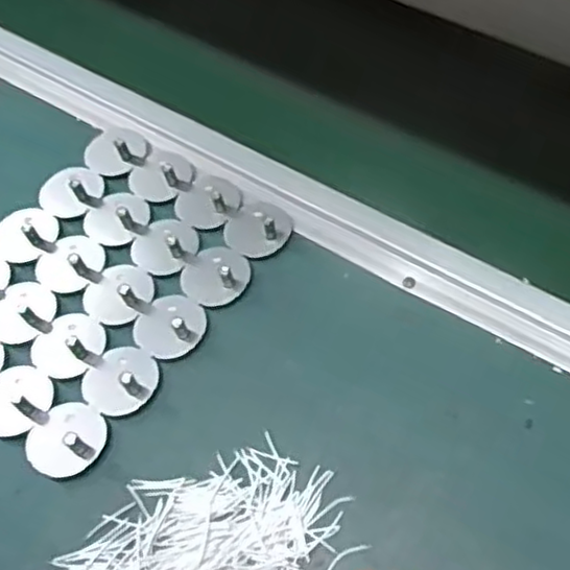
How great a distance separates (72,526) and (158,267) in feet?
0.566

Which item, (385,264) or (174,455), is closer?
(174,455)

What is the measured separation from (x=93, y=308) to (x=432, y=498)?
0.818 ft

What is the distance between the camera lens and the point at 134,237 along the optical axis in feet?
1.688

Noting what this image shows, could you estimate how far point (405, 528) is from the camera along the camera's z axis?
1.247ft

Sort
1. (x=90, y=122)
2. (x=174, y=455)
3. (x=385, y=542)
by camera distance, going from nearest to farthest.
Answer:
1. (x=385, y=542)
2. (x=174, y=455)
3. (x=90, y=122)

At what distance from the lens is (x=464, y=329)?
17.43 inches

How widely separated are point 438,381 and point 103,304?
0.733 ft

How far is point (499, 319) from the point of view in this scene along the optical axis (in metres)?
0.441

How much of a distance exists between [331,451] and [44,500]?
16.5 centimetres

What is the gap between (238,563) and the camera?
38.1 centimetres

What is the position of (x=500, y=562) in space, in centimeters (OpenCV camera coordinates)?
(11.4, 14.7, 36.0)

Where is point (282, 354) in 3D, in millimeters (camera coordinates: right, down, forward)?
(0, 45, 449)

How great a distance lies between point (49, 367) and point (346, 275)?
195mm

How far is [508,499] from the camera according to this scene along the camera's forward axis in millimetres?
378

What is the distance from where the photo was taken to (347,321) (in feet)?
1.504

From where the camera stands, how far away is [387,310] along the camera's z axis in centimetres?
46.0

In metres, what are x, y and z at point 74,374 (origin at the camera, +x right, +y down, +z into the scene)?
(-0.127, 0.057, 0.457)

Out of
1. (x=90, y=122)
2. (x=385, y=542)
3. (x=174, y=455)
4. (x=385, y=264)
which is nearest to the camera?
(x=385, y=542)

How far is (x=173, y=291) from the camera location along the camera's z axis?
48.5 cm

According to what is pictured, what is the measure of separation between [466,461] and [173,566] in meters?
0.170
